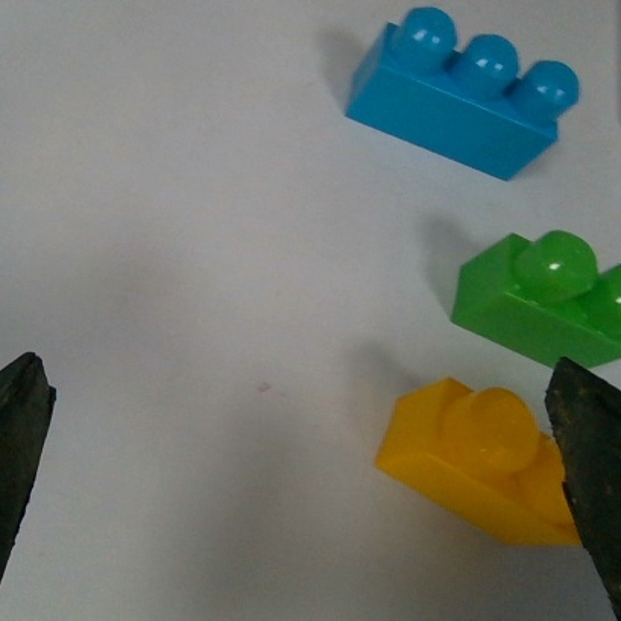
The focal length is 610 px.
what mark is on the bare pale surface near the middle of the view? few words a small faint reddish spot
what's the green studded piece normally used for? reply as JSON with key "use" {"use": "building toy structures"}
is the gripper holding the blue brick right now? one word No
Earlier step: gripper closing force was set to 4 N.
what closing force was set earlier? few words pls 4 N
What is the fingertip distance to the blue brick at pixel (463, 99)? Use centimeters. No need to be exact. About 22 centimeters
